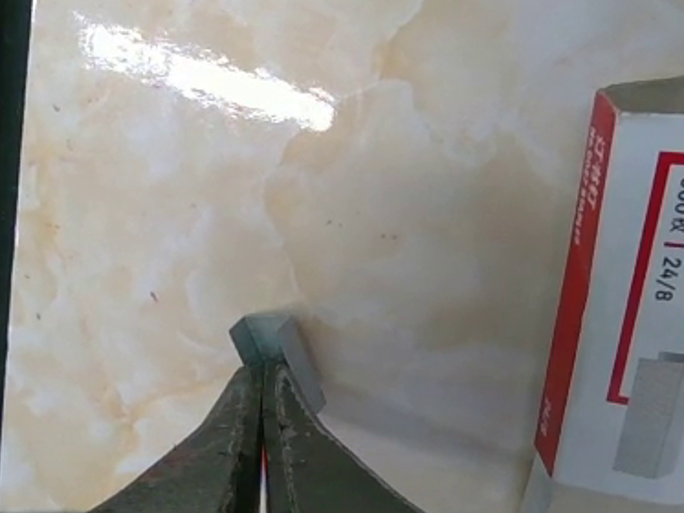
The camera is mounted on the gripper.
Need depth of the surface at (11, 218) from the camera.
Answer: 14.9 centimetres
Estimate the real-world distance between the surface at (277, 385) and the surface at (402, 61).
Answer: 5.9 centimetres
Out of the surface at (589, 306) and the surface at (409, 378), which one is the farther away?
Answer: the surface at (409, 378)
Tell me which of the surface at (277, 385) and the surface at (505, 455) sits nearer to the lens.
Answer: the surface at (277, 385)
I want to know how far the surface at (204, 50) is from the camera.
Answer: 12.4 centimetres
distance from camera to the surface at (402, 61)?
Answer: 11.9 centimetres
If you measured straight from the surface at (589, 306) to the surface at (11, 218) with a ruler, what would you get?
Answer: 11.5 centimetres
